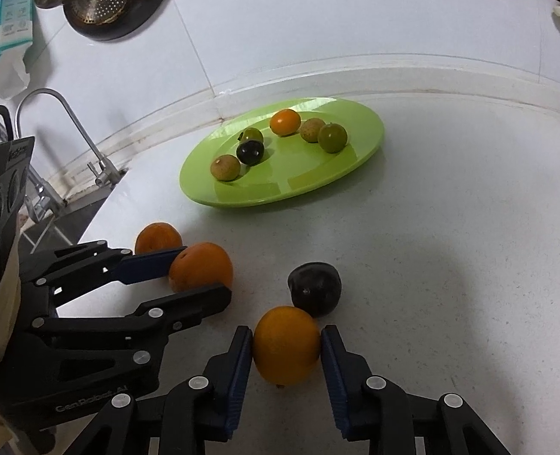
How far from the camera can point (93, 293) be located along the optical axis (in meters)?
0.210

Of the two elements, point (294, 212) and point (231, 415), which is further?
point (294, 212)

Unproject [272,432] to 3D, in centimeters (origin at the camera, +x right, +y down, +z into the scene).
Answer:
(-0.4, 9.7, 9.8)

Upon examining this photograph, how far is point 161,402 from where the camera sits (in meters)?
0.064

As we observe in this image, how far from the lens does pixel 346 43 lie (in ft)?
1.006

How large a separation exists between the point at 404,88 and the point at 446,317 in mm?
348

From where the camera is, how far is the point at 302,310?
0.117m

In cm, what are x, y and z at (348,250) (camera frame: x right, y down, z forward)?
(4.3, 1.4, 16.3)

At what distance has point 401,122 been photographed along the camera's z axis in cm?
26.4

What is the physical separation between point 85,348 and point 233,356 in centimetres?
6.4

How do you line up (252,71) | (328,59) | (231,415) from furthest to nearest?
(252,71) → (328,59) → (231,415)

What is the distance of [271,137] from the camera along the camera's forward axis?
0.967 feet

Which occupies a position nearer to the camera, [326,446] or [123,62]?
[326,446]

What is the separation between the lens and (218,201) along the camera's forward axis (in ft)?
0.687

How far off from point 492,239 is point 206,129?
0.412 meters

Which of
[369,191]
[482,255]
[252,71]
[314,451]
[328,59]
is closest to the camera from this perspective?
[314,451]

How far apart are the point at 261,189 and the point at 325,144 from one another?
0.074 m

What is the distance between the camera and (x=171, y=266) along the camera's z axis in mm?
147

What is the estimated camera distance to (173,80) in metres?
0.371

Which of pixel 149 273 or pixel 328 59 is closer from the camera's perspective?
pixel 149 273

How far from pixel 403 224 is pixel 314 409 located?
0.418 feet

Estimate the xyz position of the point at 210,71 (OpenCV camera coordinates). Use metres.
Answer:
(-0.110, -0.252, 0.360)

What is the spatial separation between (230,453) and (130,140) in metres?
0.534
